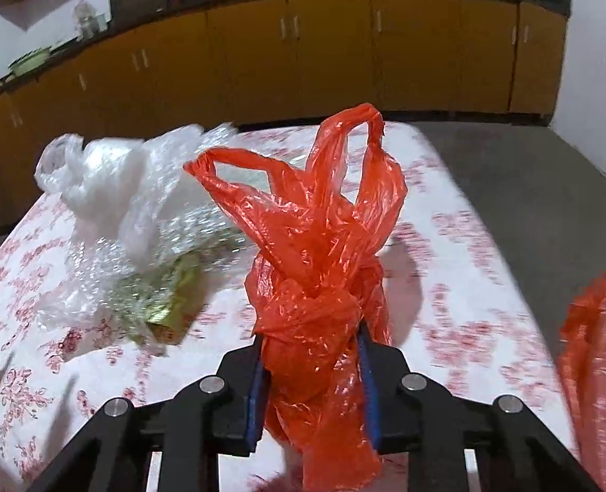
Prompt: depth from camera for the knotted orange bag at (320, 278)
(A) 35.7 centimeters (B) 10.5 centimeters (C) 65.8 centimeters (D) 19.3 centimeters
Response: B

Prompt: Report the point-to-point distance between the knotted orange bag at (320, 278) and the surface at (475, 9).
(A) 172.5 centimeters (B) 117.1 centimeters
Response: A

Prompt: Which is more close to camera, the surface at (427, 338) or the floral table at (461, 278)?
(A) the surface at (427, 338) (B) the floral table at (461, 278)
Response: A

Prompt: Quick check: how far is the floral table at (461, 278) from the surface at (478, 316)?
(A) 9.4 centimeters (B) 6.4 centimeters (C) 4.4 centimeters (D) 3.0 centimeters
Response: D

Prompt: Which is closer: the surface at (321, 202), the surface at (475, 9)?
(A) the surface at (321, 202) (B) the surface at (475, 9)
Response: A

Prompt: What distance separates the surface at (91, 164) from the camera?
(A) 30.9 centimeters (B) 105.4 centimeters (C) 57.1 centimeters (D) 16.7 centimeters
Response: D

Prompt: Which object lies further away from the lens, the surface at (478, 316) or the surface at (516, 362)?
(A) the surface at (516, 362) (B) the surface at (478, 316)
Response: B

